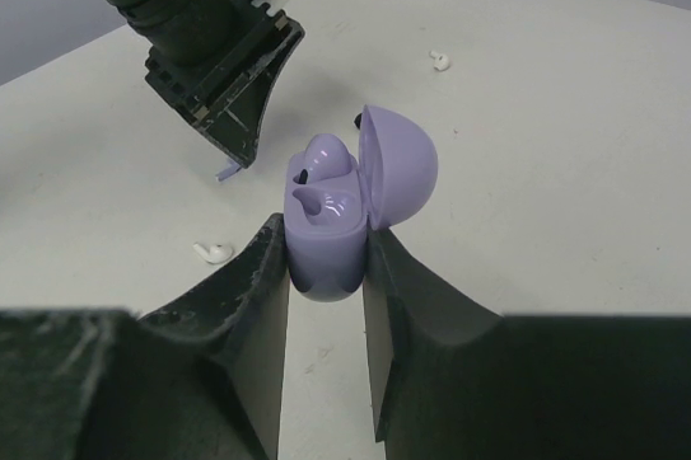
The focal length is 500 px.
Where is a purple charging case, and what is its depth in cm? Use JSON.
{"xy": [346, 196], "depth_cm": 12.6}
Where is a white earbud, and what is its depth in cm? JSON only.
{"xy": [210, 256], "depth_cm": 36.3}
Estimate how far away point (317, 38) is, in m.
0.57
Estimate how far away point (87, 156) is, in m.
0.48
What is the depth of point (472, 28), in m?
0.53
